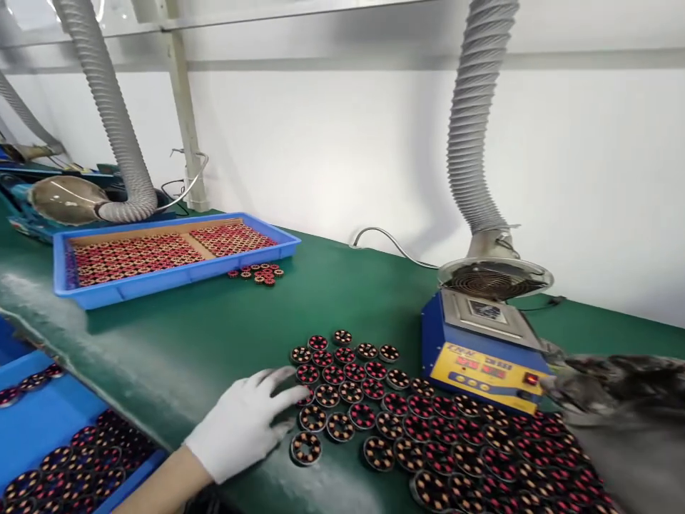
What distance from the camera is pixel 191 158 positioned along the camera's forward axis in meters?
0.798

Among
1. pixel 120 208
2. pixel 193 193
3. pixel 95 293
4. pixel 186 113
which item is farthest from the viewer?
pixel 193 193

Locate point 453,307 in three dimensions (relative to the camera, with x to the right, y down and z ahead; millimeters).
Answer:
(202, 127, 477)

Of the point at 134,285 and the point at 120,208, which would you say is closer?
the point at 134,285

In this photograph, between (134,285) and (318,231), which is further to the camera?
(318,231)

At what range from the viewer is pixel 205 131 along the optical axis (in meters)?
0.858

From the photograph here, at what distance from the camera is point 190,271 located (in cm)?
48.3

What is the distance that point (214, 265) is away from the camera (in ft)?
1.707

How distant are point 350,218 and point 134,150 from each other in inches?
28.21

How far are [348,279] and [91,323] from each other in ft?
1.999

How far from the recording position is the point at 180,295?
0.469 meters

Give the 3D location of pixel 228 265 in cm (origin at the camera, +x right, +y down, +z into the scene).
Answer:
(-29.8, 3.0, 54.8)

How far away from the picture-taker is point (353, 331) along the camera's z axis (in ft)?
1.585

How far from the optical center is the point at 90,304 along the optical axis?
0.369m

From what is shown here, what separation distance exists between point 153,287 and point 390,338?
1.738 feet

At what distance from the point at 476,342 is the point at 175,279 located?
0.615m

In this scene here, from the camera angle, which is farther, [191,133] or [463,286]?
[191,133]

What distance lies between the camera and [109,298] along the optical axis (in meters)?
0.373

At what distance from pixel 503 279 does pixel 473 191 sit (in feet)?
0.918

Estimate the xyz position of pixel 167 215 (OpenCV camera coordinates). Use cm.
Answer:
(-70.9, -22.6, 80.9)

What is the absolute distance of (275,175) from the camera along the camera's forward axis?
87.3 cm

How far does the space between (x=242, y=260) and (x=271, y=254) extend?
91mm

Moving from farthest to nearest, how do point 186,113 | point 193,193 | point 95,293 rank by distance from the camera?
point 193,193 → point 186,113 → point 95,293
